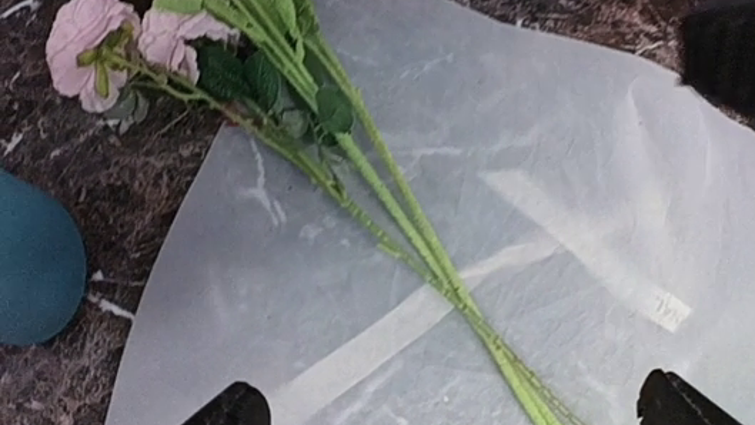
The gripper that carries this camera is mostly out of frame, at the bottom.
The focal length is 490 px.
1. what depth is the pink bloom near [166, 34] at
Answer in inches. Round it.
About 10 inches.
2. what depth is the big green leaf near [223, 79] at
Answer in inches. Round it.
About 11 inches.
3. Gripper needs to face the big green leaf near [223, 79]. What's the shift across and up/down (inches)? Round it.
6 inches to the left, 0 inches up.
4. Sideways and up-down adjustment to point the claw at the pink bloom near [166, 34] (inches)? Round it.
7 inches to the left, 2 inches up.
